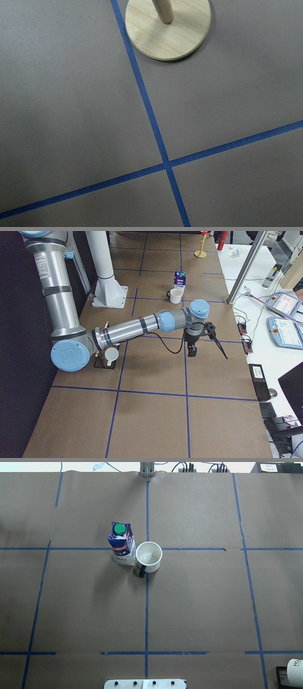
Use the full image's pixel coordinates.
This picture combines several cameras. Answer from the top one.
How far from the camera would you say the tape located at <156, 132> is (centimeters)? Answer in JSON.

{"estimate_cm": 41}

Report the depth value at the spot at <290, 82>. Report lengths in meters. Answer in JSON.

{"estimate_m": 0.38}

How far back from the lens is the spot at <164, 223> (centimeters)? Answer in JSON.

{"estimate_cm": 40}

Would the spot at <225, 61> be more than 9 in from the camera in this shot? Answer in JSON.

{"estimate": true}

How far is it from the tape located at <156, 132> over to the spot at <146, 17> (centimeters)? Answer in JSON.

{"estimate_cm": 17}

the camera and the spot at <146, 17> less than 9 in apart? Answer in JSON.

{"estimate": false}

